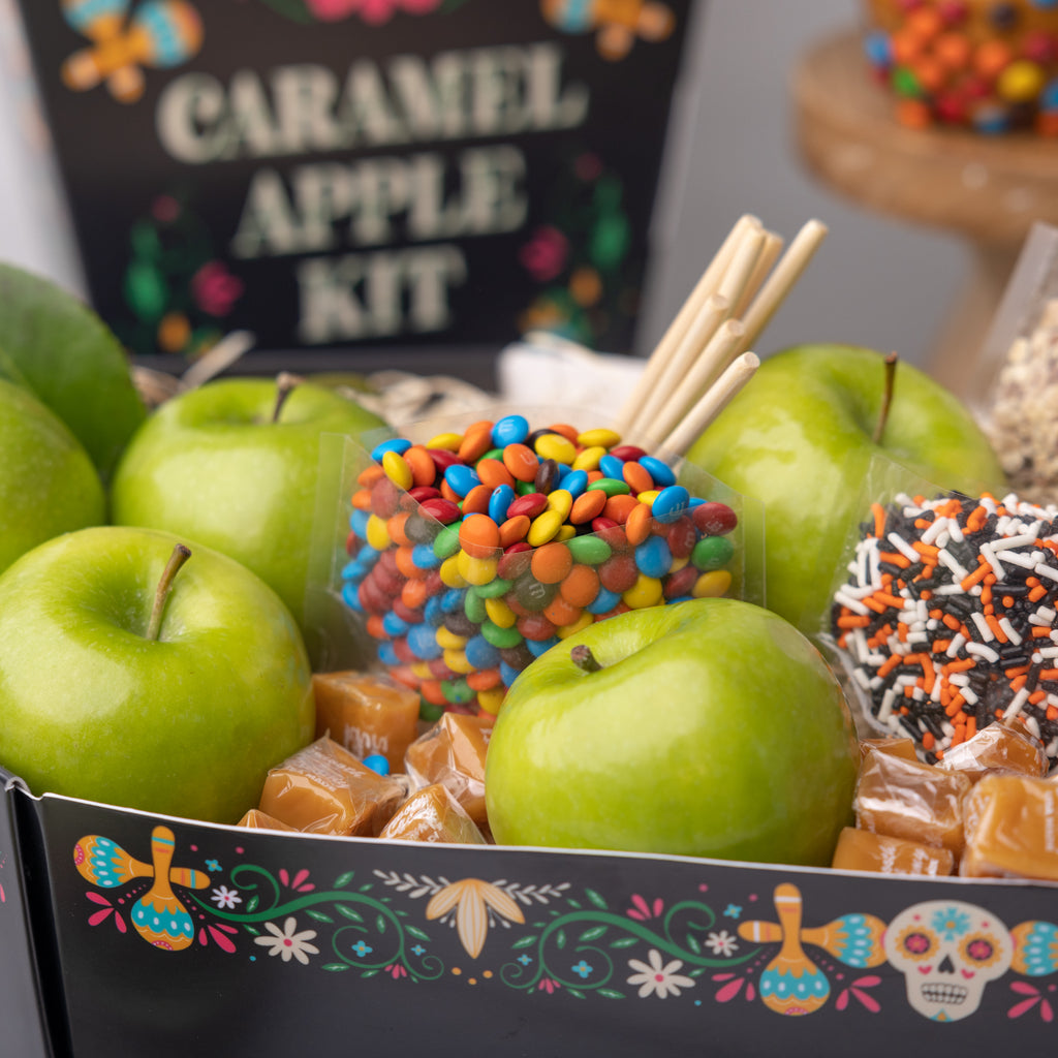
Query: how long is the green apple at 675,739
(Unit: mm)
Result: Best guess, 70 millimeters.
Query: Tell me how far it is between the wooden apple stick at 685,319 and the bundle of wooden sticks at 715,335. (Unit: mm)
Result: About 22 millimeters, straight-line.
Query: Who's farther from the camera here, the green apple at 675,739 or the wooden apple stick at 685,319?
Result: The more distant is the wooden apple stick.
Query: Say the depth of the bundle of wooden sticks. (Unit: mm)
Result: Approximately 405 millimeters.
